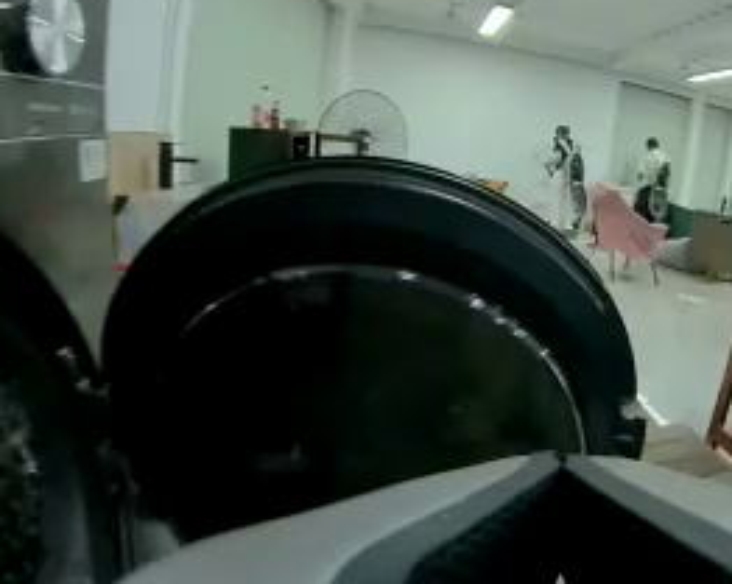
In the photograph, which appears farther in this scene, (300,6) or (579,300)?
(300,6)

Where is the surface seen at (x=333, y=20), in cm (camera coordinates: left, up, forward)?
(63.6, 334.3, 499.8)

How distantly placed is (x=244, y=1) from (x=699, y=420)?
141.65 inches

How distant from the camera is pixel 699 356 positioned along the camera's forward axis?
79.08 inches

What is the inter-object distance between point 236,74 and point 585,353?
299.0 cm

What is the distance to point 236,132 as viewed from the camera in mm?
2406

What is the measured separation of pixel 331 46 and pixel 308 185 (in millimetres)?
5732

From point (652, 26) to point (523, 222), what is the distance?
5.726 metres

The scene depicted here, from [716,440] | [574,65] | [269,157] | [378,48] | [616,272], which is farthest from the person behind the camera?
[378,48]

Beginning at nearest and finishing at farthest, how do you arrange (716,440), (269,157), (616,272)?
(716,440), (269,157), (616,272)

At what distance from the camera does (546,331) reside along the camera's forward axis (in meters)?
0.284

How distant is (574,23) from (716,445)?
531.7cm

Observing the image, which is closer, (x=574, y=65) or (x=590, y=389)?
(x=590, y=389)

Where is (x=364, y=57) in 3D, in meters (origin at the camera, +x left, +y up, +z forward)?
(0.210, 3.176, 5.538)

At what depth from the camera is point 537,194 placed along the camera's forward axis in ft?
18.009

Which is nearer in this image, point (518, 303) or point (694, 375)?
point (518, 303)

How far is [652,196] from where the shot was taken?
4872 mm

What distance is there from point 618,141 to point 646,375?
4569 millimetres

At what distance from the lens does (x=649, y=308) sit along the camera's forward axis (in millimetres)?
2818

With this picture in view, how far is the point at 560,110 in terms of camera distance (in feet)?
16.658

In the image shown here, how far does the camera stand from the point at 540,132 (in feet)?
17.192

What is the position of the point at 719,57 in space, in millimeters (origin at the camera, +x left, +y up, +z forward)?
(-4395, 3213, 3690)

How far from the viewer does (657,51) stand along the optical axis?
4.058 meters
